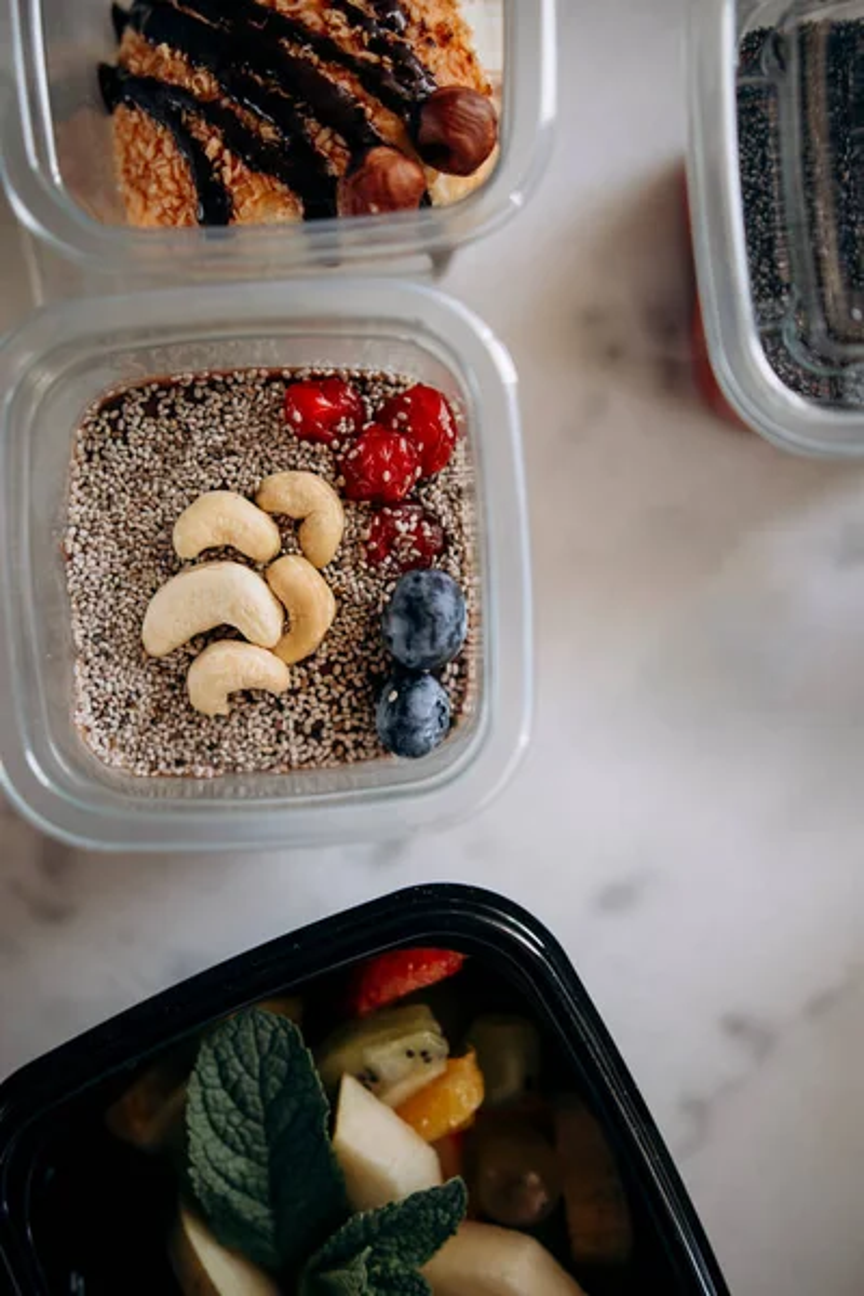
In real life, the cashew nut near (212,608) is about 0.026m long.
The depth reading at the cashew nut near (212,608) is 0.426m.
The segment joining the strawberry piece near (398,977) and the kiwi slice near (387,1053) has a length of 0.015m.
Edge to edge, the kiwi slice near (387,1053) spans 0.018m.
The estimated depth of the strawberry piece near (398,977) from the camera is 0.404m.
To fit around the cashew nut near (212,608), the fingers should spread 0.013m.
